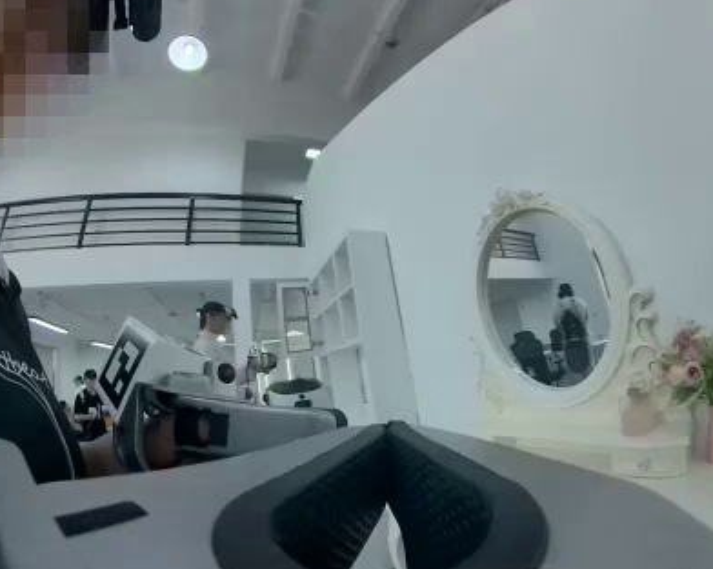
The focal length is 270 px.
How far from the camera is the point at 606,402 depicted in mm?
507

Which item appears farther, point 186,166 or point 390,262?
point 186,166

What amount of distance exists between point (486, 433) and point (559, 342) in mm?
451

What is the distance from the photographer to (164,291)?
3.125 meters

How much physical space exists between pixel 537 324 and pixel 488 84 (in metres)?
0.929

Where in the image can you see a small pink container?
(642, 411)

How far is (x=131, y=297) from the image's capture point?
10.245ft

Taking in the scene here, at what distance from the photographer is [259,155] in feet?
14.055

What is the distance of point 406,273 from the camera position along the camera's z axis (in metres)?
1.427

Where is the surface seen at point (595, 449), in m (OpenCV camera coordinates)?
(0.625, 0.445, 0.501)

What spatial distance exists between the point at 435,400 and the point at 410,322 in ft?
1.365

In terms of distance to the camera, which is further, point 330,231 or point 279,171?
point 279,171

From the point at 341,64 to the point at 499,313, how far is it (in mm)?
5253

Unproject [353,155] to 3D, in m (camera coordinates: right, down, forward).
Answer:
(-0.035, -1.036, 2.092)

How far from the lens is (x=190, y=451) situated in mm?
125

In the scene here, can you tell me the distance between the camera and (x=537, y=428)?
69.1 cm

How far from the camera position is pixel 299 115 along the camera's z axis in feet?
14.560

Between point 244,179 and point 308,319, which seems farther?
point 244,179
